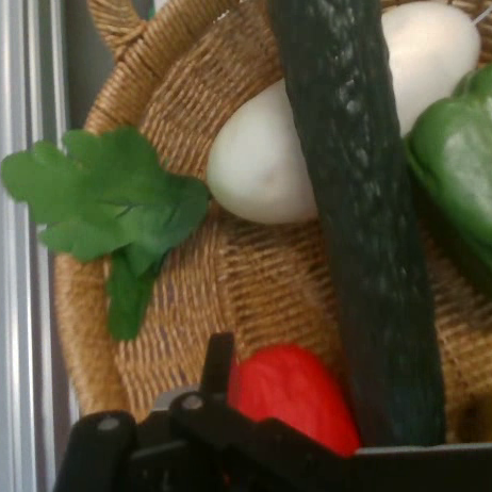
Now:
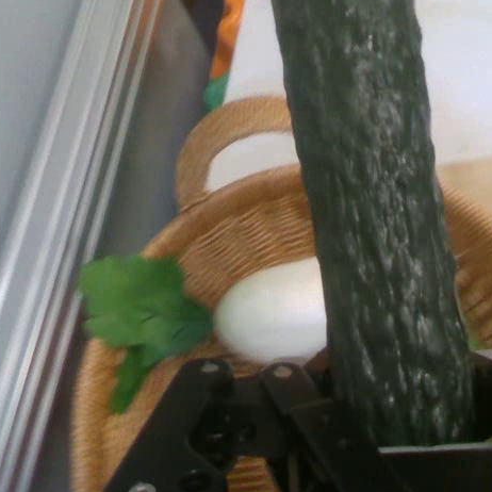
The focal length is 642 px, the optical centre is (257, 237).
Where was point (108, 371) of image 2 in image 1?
[92, 291]
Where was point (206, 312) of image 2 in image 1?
[196, 184]
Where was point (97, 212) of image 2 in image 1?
[58, 138]
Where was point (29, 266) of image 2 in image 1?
[0, 220]
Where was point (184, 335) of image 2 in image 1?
[178, 222]
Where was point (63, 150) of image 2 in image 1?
out of view
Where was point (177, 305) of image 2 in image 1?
[156, 187]
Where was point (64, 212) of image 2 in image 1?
[18, 147]
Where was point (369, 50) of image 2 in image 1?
out of view
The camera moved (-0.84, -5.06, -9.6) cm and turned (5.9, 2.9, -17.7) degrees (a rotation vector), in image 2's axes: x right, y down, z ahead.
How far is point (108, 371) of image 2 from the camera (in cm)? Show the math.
Same point in image 1: (92, 291)
Lens distortion: small
With the camera's turn undone = (92, 291) rotated by (-5.9, -2.9, 17.7) degrees = (36, 299)
Parallax in x = 36 - 108 = -72 px
Pixels from centre = 36 - 257 = -221 px
Depth = (focal length * move right - pixels from centre * move ahead) / parallax = (642 * (-0.84) - (-221) * (-9.6)) / (-72) = (-539.28 - 2121.6) / (-72) = -2660.88 / (-72) = 37.0 cm
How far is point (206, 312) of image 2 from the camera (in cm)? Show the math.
Same point in image 1: (196, 184)
Lens distortion: small
With the camera's turn undone = (196, 184) rotated by (-5.9, -2.9, 17.7) degrees = (173, 228)
Parallax in y = 228 - 312 = -84 px
Pixels from centre = 228 - 237 = -9 px
Depth = (focal length * move down - pixels from centre * move ahead) / parallax = (642 * (-5.06) - (-9) * (-9.6)) / (-84) = (-3248.52 - 86.4) / (-84) = -3334.92 / (-84) = 39.7 cm
